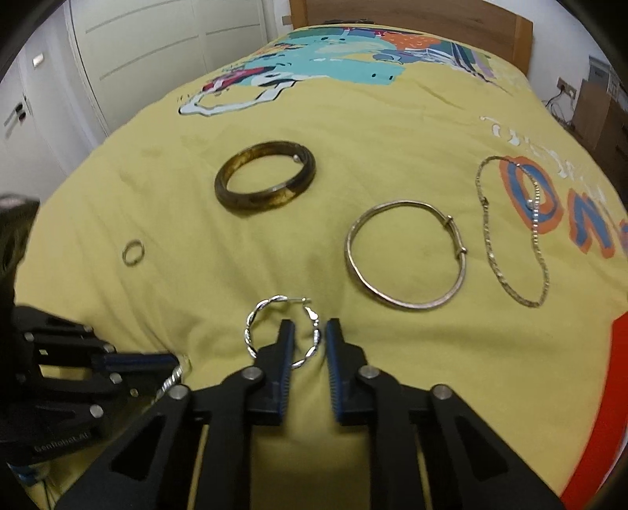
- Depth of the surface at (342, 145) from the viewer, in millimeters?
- 178 millimeters
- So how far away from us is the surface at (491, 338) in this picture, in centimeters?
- 8.8 centimeters
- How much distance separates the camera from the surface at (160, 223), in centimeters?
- 15.6 centimeters
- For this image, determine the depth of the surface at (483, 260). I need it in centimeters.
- 11.1 centimeters
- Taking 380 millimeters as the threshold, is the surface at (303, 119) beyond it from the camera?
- no
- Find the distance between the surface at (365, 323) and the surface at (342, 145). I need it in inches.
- 5.7 inches
